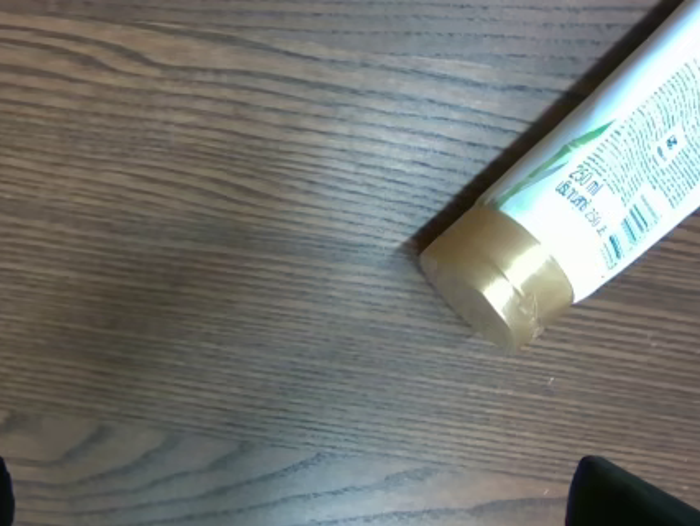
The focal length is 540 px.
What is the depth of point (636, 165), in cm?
17.1
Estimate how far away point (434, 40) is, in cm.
20.3
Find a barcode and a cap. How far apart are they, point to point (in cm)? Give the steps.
Barcode: pixel (638, 222), depth ≈ 17.3 cm
Cap: pixel (497, 276), depth ≈ 17.0 cm
Gap in the image plane ≈ 5.1 cm
Depth gap = 17.3 - 17.0 = 0.3 cm
Total distance = √(gap in the image plane² + depth gap²) = √(5.1² + 0.3²) = 5.1 cm
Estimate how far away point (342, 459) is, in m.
0.23
